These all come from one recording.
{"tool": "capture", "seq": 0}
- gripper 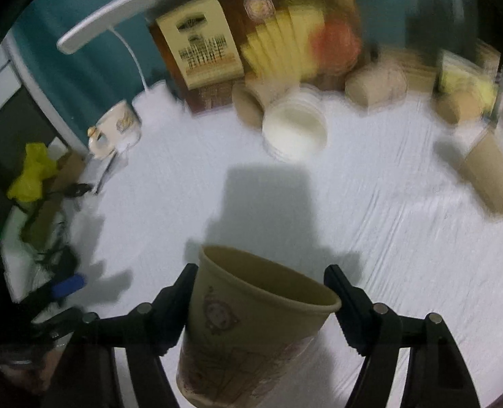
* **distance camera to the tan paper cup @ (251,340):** 0.061 metres
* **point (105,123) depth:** 0.365 metres
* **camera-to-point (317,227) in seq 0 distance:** 0.182 metres
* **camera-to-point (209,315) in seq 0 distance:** 0.068 metres
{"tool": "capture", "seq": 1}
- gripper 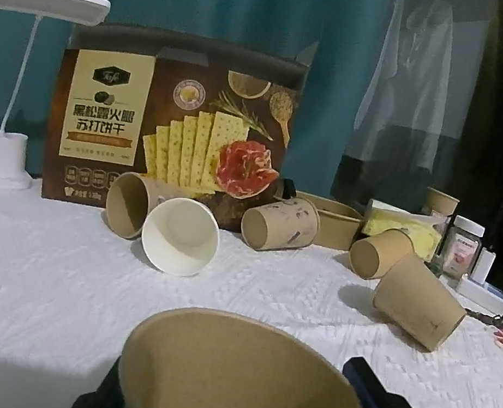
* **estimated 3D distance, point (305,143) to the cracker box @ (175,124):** 0.235 metres
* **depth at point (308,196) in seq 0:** 0.203 metres
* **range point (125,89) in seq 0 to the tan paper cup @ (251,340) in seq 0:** 0.614 metres
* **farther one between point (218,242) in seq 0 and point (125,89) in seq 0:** point (125,89) in seq 0
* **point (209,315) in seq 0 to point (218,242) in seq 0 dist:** 0.135 metres
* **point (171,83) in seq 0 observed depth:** 0.435 metres
